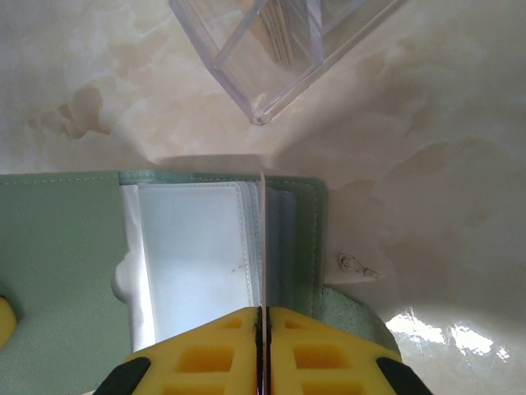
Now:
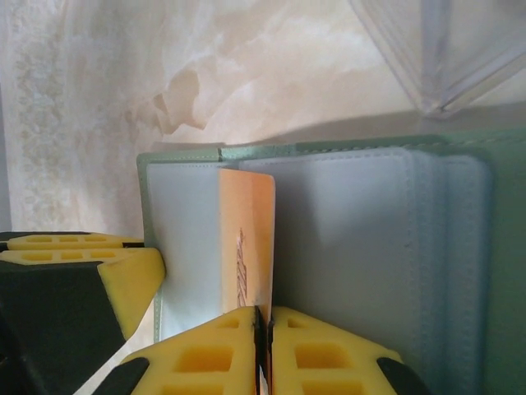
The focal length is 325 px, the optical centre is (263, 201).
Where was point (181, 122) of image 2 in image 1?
[88, 128]
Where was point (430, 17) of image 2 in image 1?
[250, 65]
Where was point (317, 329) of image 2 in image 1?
on the gripper
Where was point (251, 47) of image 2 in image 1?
[142, 72]
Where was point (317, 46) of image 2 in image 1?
[189, 76]
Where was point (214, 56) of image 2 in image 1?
[112, 76]
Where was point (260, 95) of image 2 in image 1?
[152, 108]
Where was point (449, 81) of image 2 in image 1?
[264, 103]
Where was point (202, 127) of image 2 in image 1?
[108, 133]
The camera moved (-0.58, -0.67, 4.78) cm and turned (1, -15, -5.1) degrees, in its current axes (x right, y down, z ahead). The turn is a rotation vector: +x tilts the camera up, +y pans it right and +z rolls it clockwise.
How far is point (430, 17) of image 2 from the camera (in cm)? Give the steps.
Match in image 1: (250, 65)
Lens distortion: small
With the camera's turn undone = (250, 65) rotated by (-1, 15, 5.1) degrees = (348, 71)
Shift in x = 348 - 430 = -82 px
Pixels from centre = 348 - 263 = 85 px
Depth = (focal length × move right - pixels from centre × move ahead) / shift = (325 × (-0.58) - 85 × 4.78) / (-82) = (-188.5 - 406.3) / (-82) = -594.8 / (-82) = 7.3 cm
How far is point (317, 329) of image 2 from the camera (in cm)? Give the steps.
Match in image 1: it moves with the camera, so can't triangulate
Depth by eye ≈ 7.5 cm
